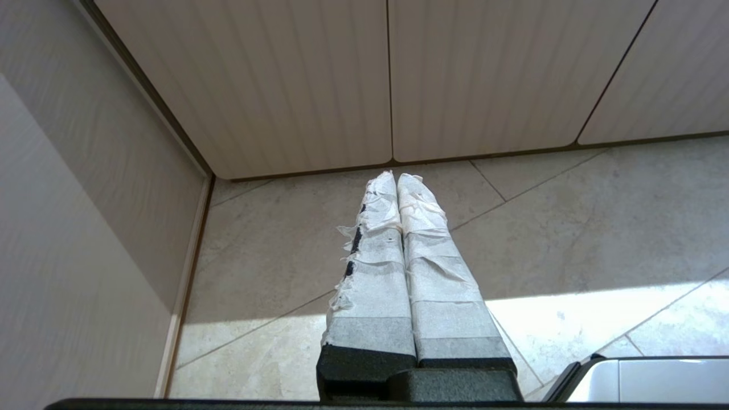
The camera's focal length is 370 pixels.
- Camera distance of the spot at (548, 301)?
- approximately 71.9 cm
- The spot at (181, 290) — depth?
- approximately 76.1 cm
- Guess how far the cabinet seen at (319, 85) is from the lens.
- approximately 66.7 cm
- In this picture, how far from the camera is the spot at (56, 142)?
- approximately 49.4 cm
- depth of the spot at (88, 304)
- approximately 52.6 cm
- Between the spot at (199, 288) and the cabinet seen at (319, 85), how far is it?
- approximately 49.3 cm
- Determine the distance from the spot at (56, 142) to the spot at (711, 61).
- approximately 107.7 cm
